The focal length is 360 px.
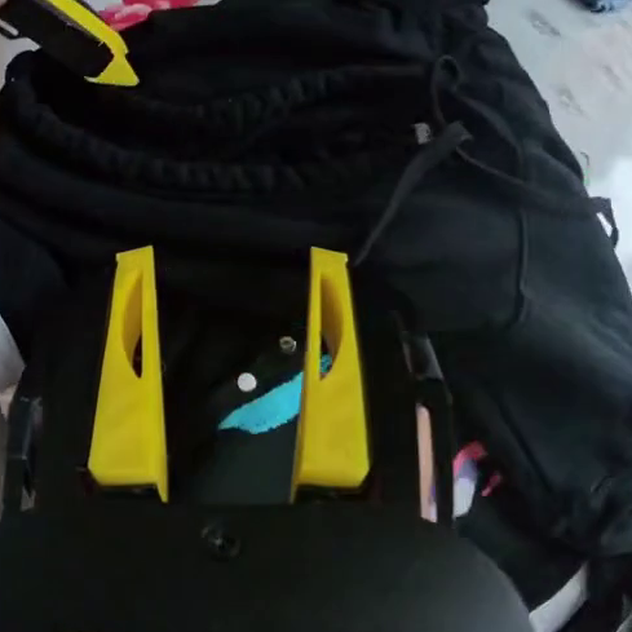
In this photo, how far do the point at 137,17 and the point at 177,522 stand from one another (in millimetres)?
342

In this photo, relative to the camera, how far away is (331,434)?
72 millimetres

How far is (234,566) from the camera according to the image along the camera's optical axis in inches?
1.81

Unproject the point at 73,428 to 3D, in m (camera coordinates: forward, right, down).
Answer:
(0.060, -0.047, 0.025)

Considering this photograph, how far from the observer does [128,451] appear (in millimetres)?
60

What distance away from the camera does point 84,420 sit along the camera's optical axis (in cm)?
6.2

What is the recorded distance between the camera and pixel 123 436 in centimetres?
6.2

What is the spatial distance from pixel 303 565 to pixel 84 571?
1.25 inches

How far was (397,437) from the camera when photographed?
0.074 meters

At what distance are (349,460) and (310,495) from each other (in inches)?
0.40

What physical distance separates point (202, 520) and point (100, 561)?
1.7 cm

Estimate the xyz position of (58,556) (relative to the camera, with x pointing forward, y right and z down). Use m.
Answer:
(0.039, -0.035, 0.039)

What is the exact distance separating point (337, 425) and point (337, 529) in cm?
2.3

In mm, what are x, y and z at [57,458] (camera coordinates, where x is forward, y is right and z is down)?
(55, -47, 30)

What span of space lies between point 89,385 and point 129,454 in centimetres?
1.9

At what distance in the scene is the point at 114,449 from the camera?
0.060m

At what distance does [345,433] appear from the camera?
7.2cm

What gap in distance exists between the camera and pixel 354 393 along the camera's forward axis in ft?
0.260
